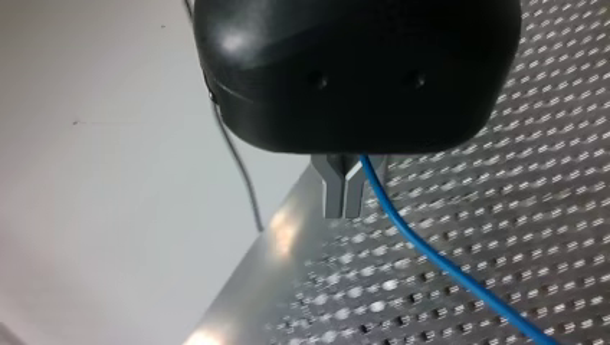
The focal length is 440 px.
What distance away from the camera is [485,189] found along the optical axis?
36.6 centimetres

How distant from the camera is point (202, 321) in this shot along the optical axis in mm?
349

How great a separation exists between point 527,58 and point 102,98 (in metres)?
1.089

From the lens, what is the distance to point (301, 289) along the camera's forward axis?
35.0 cm

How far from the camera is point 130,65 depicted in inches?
47.56

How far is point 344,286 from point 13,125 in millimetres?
1193

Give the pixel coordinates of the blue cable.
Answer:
(423, 250)

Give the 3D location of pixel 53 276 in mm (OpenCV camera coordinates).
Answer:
(-533, 189, 914)

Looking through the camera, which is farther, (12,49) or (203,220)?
(12,49)

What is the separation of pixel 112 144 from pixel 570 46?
3.197ft

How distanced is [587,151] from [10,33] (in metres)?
1.533

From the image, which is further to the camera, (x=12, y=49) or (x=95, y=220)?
(x=12, y=49)

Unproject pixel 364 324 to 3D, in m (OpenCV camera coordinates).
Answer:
(0.042, 0.106, 0.336)

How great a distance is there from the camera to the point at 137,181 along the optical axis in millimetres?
1011

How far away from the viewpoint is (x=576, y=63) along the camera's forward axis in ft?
1.321

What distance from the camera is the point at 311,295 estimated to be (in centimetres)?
34.8

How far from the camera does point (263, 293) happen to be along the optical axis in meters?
0.352
